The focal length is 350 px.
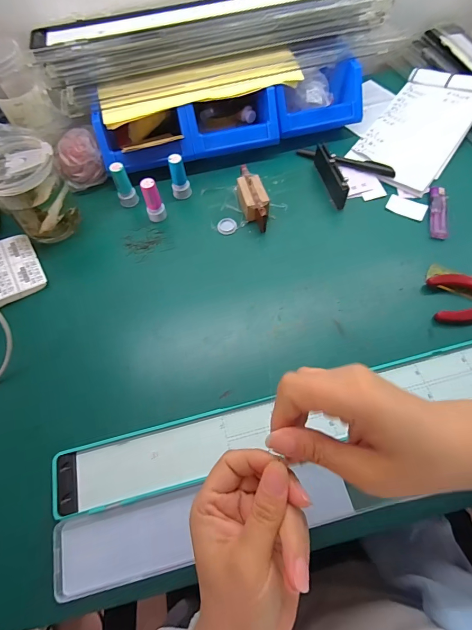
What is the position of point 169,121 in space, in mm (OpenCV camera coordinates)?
(-100, -290, 504)

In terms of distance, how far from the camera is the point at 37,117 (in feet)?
1.402

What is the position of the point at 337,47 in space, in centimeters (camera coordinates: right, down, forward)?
(14.2, -37.2, 47.0)

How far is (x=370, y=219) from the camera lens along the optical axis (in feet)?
1.448

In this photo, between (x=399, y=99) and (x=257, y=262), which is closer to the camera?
(x=257, y=262)

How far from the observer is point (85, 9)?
0.433 meters

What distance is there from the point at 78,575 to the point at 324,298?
0.347 metres

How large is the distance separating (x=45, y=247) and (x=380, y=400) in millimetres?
437

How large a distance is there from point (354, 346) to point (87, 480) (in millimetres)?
292

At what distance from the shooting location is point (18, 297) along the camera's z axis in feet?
1.336

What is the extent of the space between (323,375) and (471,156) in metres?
0.462

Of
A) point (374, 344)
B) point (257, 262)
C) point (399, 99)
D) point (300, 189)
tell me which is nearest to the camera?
point (374, 344)

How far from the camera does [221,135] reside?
0.461 m

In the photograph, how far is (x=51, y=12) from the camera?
426 mm

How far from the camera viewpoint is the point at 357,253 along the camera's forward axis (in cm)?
42.0

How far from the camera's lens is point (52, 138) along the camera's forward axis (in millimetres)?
455

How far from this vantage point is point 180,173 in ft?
1.424

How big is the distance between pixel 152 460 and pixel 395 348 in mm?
267

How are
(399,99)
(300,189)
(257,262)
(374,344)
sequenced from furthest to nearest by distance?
1. (399,99)
2. (300,189)
3. (257,262)
4. (374,344)

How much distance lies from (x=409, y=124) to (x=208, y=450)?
51.4 cm

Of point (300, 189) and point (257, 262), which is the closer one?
point (257, 262)

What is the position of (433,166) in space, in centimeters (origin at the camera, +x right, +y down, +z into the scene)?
(26.3, -19.9, 46.2)

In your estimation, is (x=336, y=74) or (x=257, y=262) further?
(x=336, y=74)
